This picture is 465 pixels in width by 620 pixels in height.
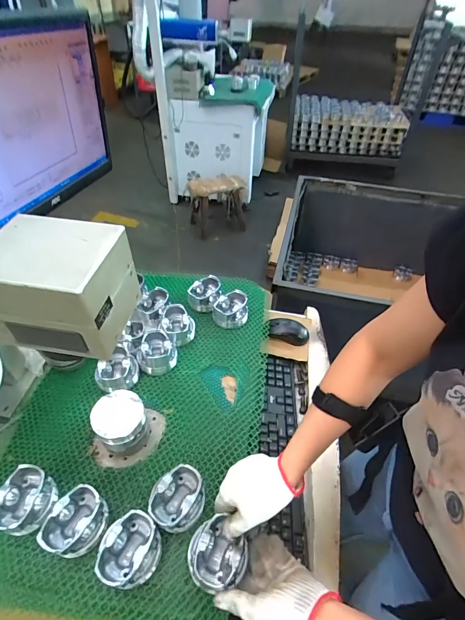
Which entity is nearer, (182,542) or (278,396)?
(182,542)

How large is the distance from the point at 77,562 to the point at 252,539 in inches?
9.59

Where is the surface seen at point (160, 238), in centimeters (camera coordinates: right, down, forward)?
(-48.7, -48.3, 227.8)

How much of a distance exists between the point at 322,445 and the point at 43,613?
0.429m

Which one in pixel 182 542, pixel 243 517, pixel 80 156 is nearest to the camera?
pixel 243 517

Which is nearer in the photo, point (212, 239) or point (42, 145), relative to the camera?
point (42, 145)

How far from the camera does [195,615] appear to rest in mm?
434

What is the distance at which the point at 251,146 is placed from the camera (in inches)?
88.64

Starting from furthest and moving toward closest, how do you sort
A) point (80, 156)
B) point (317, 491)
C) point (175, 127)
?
point (175, 127) > point (80, 156) > point (317, 491)

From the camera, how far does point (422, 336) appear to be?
334 mm

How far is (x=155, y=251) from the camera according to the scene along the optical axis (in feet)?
7.375

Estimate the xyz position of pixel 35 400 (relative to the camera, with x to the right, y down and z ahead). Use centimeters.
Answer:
(-37.3, 17.0, 63.4)

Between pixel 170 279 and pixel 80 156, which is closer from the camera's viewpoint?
pixel 80 156

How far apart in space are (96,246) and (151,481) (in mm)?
400

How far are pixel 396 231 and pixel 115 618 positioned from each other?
1.596 meters

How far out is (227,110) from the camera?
73.43 inches

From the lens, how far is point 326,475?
621 mm

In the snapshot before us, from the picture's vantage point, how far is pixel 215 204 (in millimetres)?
2441

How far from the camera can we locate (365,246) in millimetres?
1607

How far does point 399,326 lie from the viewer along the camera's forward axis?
1.152ft

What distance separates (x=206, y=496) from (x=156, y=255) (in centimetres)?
190.2

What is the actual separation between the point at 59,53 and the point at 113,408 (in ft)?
2.002

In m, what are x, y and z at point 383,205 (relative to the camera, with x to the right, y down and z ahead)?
(0.652, -0.450, 1.450)
